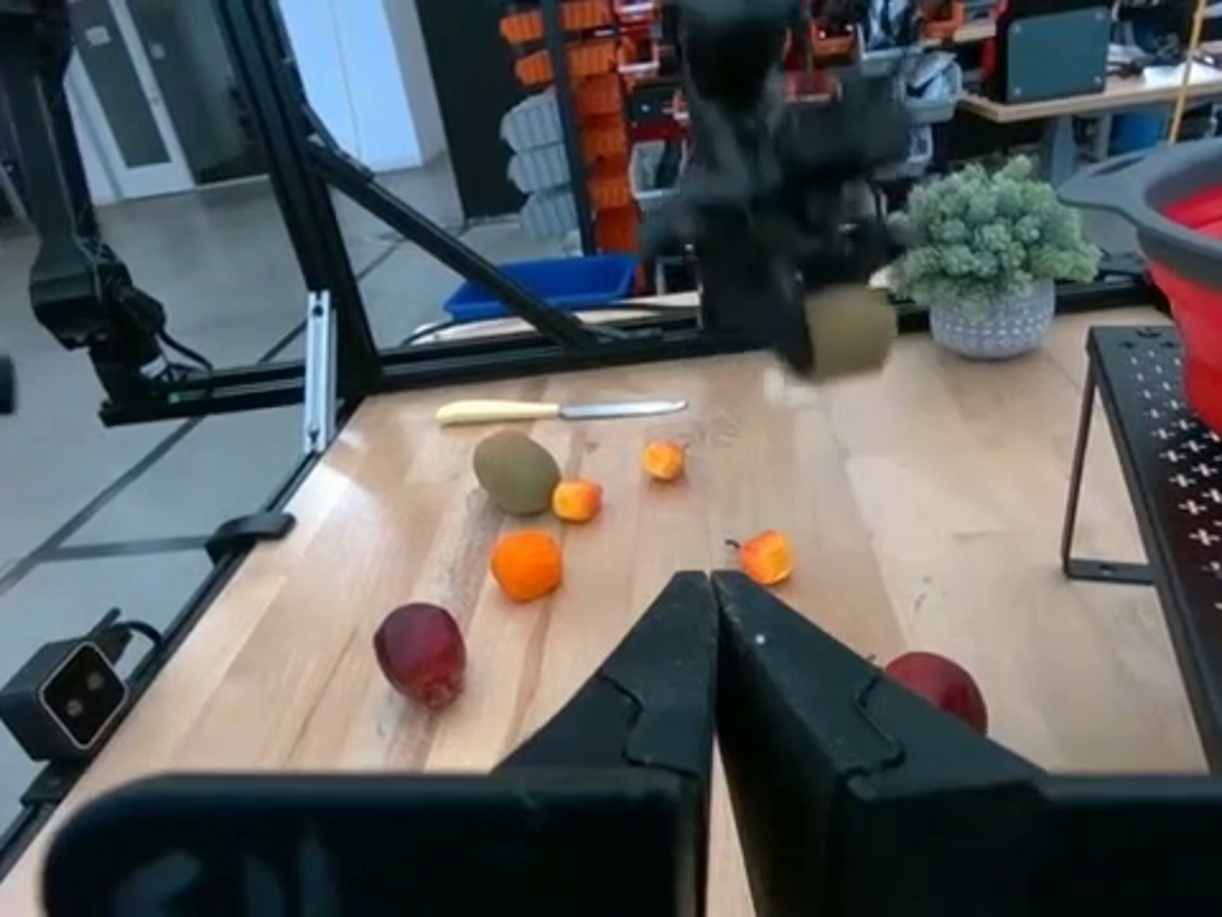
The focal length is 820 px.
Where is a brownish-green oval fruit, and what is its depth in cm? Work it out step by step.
Pixel: (515, 469)
Edges: (486, 441), (549, 504)
Size in the image = sqrt((549 - 486)^2 + (504 - 441)^2) = 89 px
True size: about 6.3 cm
Depth = focal length * true size / size in the image = 820 * 6.3 / 89 = 58.0 cm
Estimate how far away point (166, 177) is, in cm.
533.7
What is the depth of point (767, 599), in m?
0.094
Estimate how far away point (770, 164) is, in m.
0.420
